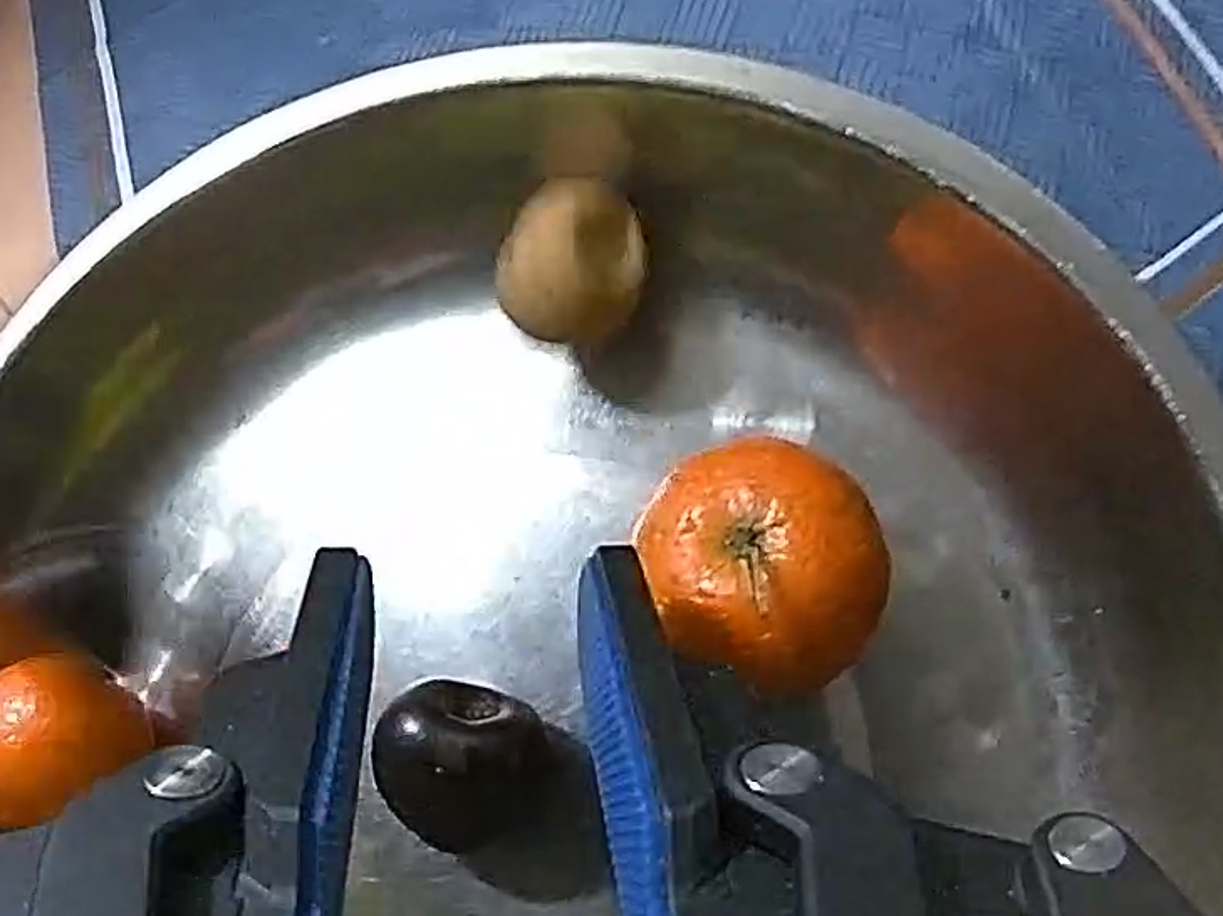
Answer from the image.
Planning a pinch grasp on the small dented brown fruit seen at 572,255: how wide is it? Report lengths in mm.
23 mm
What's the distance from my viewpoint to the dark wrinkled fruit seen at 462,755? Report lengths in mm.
135 mm
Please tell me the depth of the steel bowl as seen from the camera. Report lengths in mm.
186 mm
